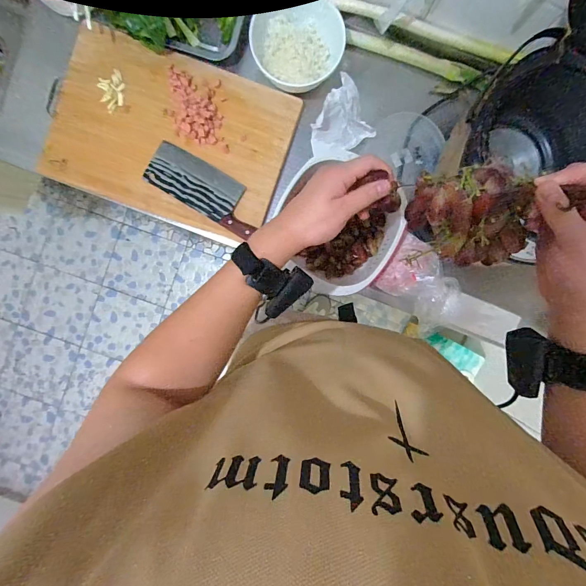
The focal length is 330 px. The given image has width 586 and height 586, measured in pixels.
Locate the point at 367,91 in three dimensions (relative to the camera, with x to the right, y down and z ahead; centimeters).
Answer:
(16.4, -44.6, 73.0)

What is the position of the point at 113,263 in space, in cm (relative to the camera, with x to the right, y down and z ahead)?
(-83.6, -13.8, 153.8)

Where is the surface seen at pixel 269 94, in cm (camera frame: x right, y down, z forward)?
(-5.0, -41.7, 69.2)

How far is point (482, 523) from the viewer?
18.6cm

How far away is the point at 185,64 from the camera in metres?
0.680

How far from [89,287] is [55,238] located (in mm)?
281

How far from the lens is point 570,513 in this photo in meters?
0.192

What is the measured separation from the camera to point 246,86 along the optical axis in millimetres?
691

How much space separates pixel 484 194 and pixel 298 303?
1.222m

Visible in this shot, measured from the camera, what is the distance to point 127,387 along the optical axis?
0.324 m

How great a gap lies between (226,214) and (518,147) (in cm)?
60.9

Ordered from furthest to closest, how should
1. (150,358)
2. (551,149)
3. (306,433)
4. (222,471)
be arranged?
(551,149)
(150,358)
(306,433)
(222,471)

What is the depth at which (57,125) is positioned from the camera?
69.2cm

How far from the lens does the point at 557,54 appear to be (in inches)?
21.47

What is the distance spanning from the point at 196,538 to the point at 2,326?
188.3 centimetres

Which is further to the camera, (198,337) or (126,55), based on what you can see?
(126,55)

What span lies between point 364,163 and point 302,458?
1.029ft

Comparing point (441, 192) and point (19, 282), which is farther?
point (19, 282)

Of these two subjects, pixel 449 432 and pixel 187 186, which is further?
pixel 187 186

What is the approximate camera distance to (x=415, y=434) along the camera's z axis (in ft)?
0.810

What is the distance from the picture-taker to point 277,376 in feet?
1.051

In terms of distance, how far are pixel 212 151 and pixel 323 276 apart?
35.2cm

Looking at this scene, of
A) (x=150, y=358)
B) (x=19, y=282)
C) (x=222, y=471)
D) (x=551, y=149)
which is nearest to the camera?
(x=222, y=471)
